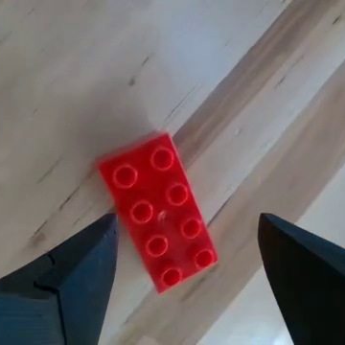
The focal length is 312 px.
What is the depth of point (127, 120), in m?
0.14
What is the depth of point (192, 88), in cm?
14.6
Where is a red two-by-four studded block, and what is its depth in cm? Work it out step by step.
Position in the image: (158, 213)
Opposite edges: (126, 227), (195, 198)
Size in pixels = √((195 - 126)² + (227 - 198)²) = 75 px
Real size ≈ 3.2 cm
Distance = focal length · real size / size in pixels = 312 · 3.2 / 75 = 13.3 cm
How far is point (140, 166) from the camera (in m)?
0.12
